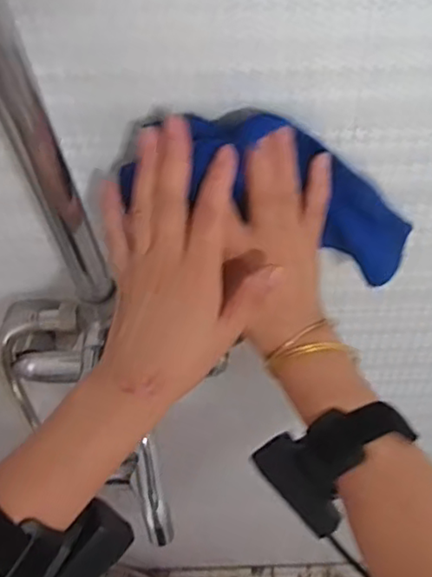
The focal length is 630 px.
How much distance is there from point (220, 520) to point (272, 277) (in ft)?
3.758

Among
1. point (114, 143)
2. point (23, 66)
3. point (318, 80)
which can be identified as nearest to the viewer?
point (23, 66)

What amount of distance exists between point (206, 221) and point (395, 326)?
287 millimetres

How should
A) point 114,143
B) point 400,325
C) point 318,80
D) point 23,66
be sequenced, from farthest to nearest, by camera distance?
point 400,325 → point 114,143 → point 318,80 → point 23,66

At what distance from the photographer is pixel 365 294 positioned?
20.99 inches

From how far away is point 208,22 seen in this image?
1.062ft

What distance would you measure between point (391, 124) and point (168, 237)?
0.151 meters

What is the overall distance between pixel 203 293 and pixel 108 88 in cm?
12.7

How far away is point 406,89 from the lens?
0.349 metres

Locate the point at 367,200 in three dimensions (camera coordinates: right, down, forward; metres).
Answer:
(0.102, -0.059, 0.414)

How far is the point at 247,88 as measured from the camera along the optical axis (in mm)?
356

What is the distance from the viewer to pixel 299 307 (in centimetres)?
41.7

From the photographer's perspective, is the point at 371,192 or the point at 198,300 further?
the point at 371,192

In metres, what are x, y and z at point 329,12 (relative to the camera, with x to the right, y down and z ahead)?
(0.058, -0.141, 0.314)

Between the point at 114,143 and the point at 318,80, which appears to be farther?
the point at 114,143

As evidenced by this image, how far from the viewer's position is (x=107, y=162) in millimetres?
411

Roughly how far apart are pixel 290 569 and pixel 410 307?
100.4 centimetres

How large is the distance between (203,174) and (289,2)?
0.327ft

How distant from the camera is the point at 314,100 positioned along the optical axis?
35.9cm

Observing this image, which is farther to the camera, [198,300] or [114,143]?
[114,143]

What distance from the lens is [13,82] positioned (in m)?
0.302

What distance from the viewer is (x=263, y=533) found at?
1.382 meters

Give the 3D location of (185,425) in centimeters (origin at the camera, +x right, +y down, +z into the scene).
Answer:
(-6.2, 29.4, 140.0)
